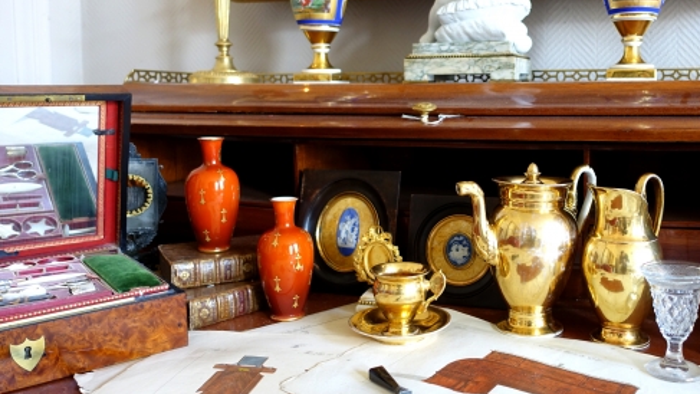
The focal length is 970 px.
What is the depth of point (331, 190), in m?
1.45
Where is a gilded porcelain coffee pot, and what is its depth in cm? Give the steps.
Pixel: (529, 243)
Edges: (526, 335), (533, 164)
Span in the image = √((533 − 526)² + (335 − 164)²) = 171 px
Physical span ≈ 22.0 cm
Distance from the camera = focal length × physical span ÷ span in the image = 970 × 22.0 ÷ 171 = 124.8 cm
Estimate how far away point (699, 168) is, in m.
1.59
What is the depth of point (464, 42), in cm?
154.1
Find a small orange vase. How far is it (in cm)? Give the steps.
Pixel: (286, 263)
Edges: (283, 196), (286, 321)
Span in the image = √((286 − 283)² + (321 − 196)²) = 125 px
Physical span ≈ 16.7 cm
Distance from the camera = focal length × physical span ÷ span in the image = 970 × 16.7 ÷ 125 = 129.6 cm
